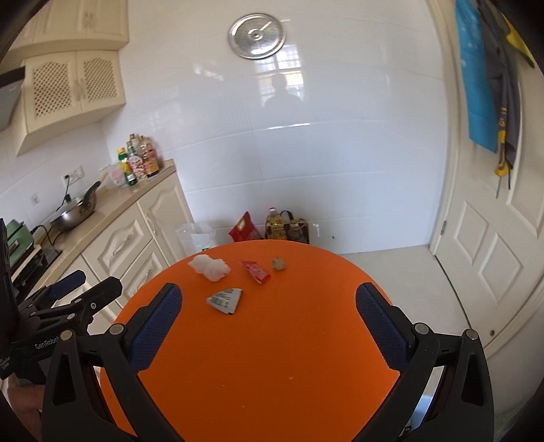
- measured depth of the round orange table at x=272, y=357: 10.8 inches
- camera range to the white crumpled tissue at x=211, y=267: 16.7 inches
- distance from camera to point x=357, y=358: 9.5 inches
- viewer distance to point x=142, y=96: 38.1 inches
- the grey torn packet at x=226, y=299 distance from lens: 14.5 inches
- additional distance point x=275, y=55 beyond the red wrapper at x=255, y=271: 15.2 inches
